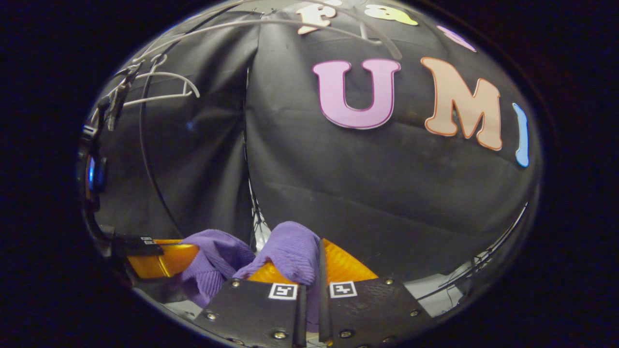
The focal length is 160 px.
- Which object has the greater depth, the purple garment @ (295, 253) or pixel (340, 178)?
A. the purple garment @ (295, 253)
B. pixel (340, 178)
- B
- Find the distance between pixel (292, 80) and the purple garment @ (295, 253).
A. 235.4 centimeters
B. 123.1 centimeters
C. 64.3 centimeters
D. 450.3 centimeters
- C
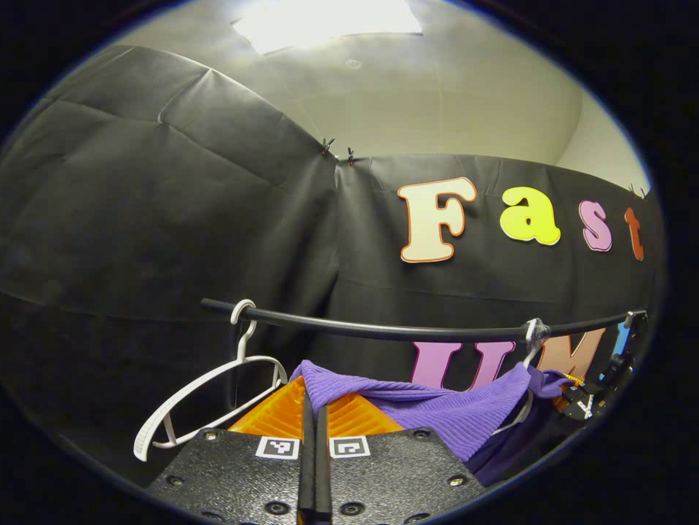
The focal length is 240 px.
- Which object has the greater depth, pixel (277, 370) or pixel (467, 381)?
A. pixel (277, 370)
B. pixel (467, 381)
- B
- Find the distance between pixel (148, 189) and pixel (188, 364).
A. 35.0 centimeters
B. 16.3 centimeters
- A
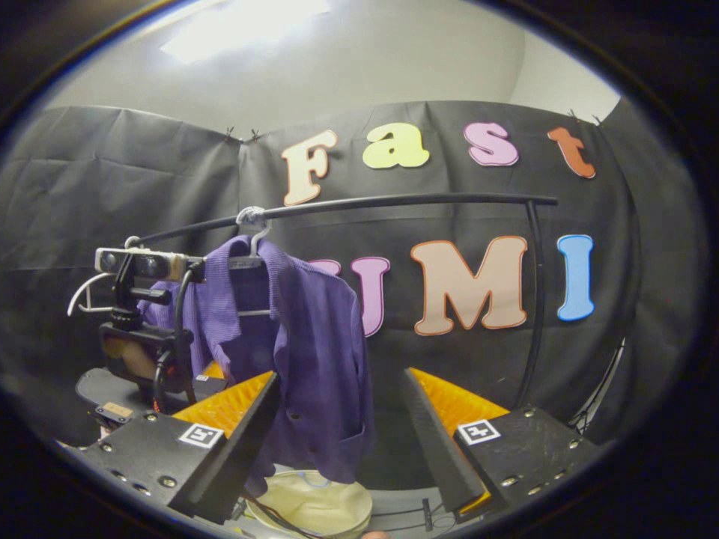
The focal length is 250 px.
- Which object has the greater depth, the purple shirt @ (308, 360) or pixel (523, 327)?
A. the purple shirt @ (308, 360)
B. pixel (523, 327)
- B
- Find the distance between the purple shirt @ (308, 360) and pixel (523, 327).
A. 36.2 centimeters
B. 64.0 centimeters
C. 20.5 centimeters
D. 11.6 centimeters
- B
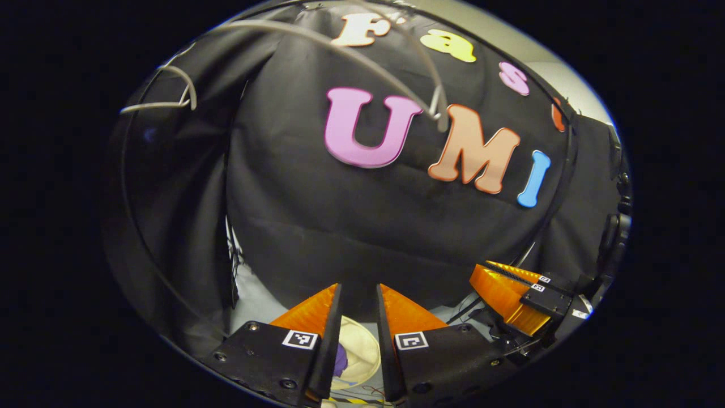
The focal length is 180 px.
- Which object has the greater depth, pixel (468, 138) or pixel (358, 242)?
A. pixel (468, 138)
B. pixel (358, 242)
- B
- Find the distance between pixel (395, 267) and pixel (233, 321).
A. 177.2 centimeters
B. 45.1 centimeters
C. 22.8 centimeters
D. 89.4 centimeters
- D
